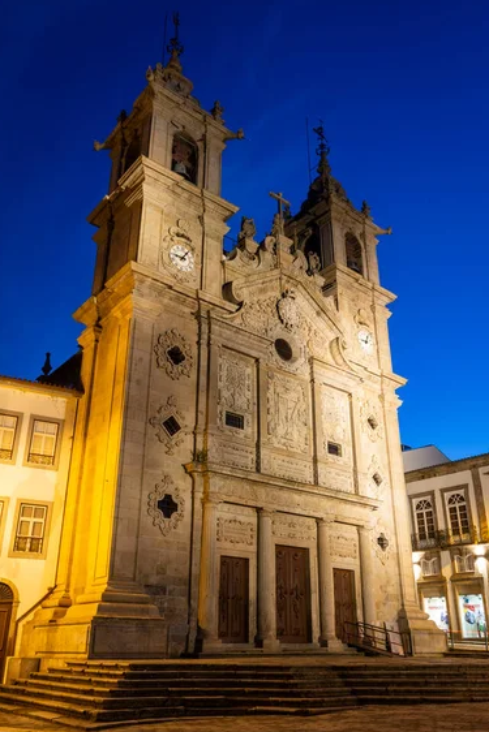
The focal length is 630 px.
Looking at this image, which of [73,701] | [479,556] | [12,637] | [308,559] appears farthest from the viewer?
[479,556]

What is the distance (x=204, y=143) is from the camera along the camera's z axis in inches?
905

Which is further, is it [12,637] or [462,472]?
[462,472]

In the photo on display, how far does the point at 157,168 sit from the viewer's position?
2030cm

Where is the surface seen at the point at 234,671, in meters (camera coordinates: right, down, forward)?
(-0.21, 6.07, 12.37)

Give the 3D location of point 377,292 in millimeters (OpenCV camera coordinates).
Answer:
(5945, -3292, 28132)

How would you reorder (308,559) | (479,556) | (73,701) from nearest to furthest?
(73,701) → (308,559) → (479,556)

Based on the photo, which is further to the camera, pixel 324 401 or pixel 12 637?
pixel 324 401

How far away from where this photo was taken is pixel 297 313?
78.0 ft

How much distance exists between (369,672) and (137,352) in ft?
32.9

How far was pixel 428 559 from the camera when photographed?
3304 cm

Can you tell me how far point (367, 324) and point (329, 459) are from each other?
7.18m

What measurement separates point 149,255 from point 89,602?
10093mm

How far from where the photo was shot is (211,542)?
17.4 metres

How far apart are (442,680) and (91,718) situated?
292 inches

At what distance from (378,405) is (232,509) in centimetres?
975

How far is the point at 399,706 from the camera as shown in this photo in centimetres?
1161

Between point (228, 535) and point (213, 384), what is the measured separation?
457 centimetres

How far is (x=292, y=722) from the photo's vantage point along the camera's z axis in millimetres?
9673

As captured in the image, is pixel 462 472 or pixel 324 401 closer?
pixel 324 401

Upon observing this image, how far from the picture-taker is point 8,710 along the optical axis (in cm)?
1166

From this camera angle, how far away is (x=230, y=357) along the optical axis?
20474mm

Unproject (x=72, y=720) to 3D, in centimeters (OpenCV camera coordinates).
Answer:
(-270, 557, 975)
